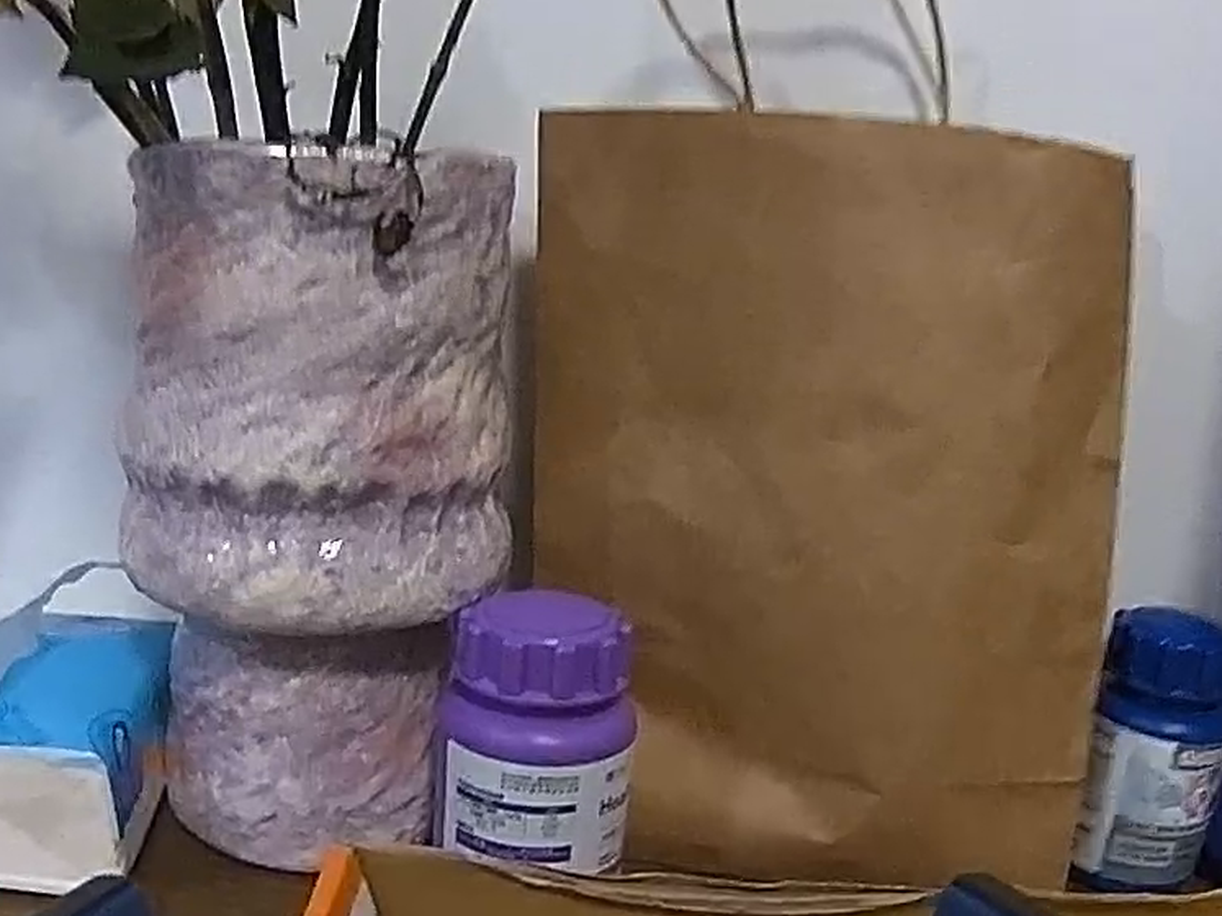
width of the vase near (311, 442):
11.9 centimetres.
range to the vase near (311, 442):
34.7 centimetres.
